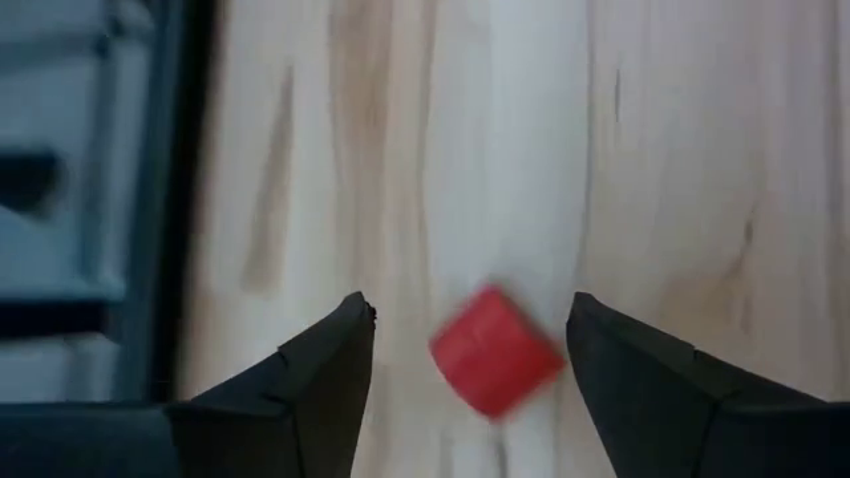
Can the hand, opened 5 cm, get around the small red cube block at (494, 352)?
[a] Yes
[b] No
a
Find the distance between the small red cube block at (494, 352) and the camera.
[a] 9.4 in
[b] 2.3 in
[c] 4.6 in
c
